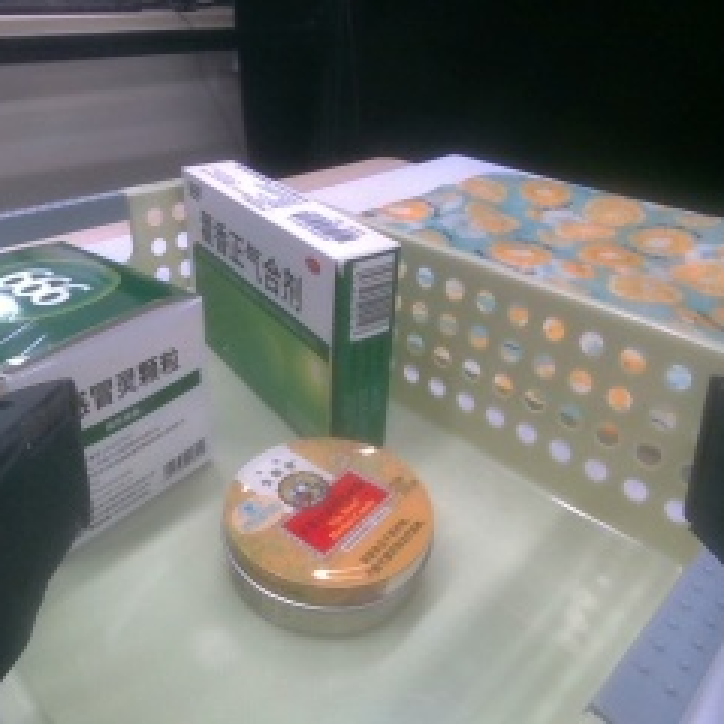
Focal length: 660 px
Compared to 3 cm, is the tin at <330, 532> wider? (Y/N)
Y.
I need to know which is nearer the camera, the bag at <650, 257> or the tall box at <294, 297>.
tall box
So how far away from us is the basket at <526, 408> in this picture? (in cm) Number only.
26
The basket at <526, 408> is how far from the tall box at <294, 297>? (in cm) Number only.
10
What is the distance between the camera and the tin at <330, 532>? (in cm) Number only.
21
